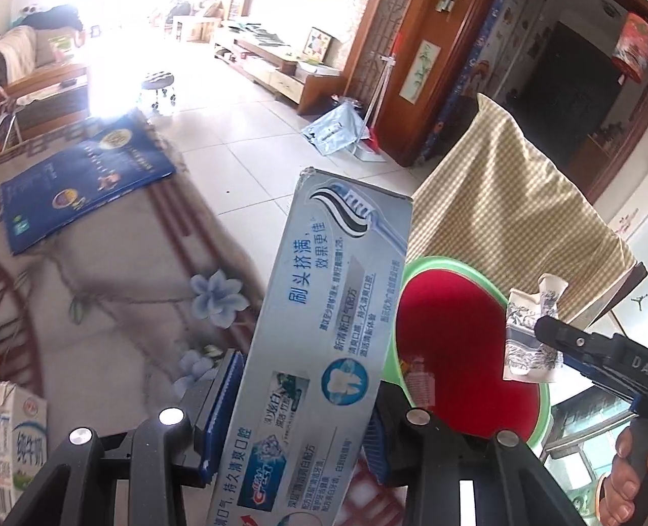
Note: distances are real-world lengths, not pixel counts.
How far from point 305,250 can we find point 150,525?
7.6 centimetres

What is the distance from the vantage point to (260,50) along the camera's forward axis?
2.345 meters

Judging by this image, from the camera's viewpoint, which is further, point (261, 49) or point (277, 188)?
point (261, 49)

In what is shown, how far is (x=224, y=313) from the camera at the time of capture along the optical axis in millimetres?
288

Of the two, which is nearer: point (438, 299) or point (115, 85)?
point (438, 299)

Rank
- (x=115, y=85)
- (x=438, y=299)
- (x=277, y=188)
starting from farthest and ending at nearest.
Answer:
1. (x=115, y=85)
2. (x=277, y=188)
3. (x=438, y=299)

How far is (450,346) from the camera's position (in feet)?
1.387

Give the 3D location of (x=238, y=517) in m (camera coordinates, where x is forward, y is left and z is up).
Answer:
(0.062, 0.022, -0.070)

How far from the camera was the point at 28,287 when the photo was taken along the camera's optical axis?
0.223 metres

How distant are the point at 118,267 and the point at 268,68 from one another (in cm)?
269.8

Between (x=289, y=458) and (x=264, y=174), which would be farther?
(x=264, y=174)

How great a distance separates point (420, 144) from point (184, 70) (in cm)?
240.5

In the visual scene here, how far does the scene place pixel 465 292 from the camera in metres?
0.379

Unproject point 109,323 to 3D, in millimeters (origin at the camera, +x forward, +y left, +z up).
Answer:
(240, 201, -55)

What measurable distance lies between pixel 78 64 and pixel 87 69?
8.7 cm

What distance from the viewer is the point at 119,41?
9.089 ft

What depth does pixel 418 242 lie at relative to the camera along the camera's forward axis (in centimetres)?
61.5

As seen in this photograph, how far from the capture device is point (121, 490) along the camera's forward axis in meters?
0.150

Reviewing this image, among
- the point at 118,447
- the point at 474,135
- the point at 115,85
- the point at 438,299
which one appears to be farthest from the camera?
the point at 115,85

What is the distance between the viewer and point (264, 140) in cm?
193.8

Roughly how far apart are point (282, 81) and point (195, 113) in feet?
2.614

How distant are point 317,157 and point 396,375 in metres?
1.910

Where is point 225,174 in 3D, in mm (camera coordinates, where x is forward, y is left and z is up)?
(1599, 530, 491)
